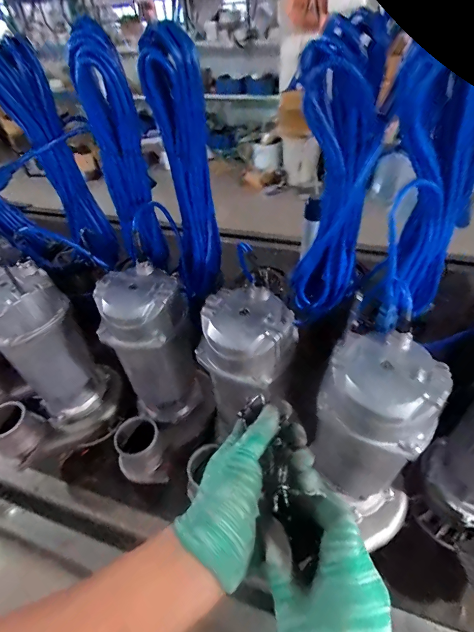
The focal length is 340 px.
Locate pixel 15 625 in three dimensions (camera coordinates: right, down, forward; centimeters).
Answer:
(-17.9, 24.9, 27.5)

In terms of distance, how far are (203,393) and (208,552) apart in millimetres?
420

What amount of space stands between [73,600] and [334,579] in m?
0.210

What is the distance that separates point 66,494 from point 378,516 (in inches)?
23.11

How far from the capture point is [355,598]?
8.99 inches

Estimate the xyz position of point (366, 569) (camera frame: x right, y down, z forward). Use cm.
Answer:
(9.2, 18.0, 24.3)

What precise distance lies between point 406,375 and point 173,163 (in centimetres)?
39.9

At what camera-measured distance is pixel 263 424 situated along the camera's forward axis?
329mm

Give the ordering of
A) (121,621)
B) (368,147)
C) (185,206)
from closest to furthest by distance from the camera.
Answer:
(121,621) < (368,147) < (185,206)

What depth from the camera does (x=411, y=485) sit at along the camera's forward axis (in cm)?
61.1

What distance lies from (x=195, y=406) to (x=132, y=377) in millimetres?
151

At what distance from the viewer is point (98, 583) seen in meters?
0.282

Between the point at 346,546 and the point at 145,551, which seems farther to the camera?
the point at 145,551

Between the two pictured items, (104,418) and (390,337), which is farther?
(104,418)

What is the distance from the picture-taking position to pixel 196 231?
54.5 centimetres

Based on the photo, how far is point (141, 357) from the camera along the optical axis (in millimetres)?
560

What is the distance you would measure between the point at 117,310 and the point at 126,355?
0.090m

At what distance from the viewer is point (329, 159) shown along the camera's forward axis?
40.6cm

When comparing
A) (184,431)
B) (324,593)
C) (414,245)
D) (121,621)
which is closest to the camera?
(324,593)

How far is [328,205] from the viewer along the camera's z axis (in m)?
0.443

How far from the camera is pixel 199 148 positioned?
467 millimetres

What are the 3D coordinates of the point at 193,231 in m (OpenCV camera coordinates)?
(-0.069, -0.134, 0.545)

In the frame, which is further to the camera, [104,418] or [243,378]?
[104,418]
